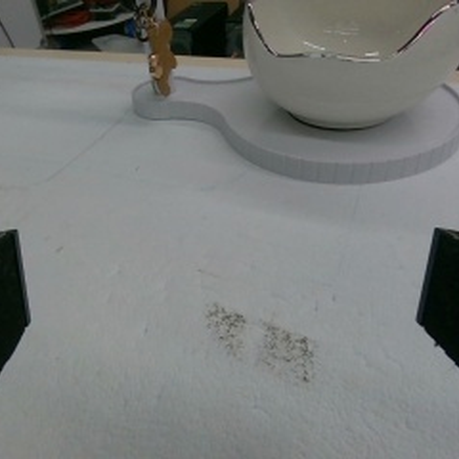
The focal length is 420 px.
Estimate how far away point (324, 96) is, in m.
0.245
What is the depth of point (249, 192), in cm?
26.2
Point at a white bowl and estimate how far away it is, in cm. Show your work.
Location: (350, 58)
Edge pixels: (249, 64), (458, 64)
Span in the image = 458 − 249 = 209 px
Physical span ≈ 12.0 cm
Distance = focal length × physical span ÷ span in the image = 420 × 12.0 ÷ 209 = 24.1 cm
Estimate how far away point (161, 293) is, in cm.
20.7
